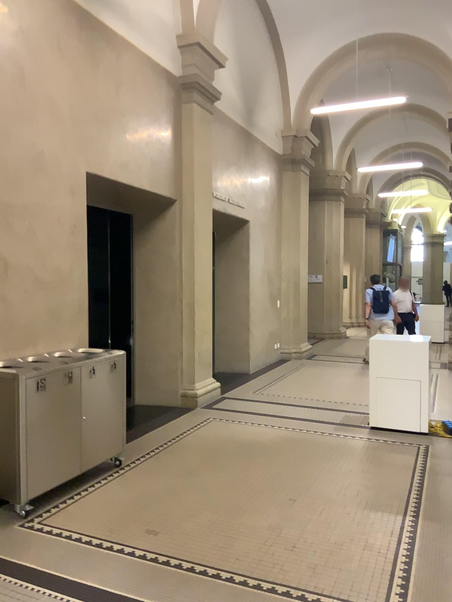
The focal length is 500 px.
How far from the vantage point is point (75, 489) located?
386 cm

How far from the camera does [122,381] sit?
4.41m

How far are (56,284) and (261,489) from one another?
246 cm

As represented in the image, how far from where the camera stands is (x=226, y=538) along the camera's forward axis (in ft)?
10.2

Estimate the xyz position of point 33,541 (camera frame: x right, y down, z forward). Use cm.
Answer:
(-121, 155, 314)

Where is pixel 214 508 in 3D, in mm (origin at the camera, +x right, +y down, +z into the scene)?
(-77, 1515, 3547)

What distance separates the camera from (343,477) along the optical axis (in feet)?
13.4

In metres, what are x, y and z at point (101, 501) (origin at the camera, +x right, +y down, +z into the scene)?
(-0.91, 1.51, 3.66)

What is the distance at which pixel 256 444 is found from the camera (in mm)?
4918

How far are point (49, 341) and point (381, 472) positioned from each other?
3.03 meters

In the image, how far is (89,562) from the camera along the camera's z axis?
9.47 feet

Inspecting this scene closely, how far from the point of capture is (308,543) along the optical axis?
3.06m

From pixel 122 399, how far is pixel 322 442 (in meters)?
2.03

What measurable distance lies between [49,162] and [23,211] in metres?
0.55

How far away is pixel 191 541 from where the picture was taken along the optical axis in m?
3.10

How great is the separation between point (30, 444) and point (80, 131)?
113 inches

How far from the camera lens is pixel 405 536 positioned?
313 centimetres
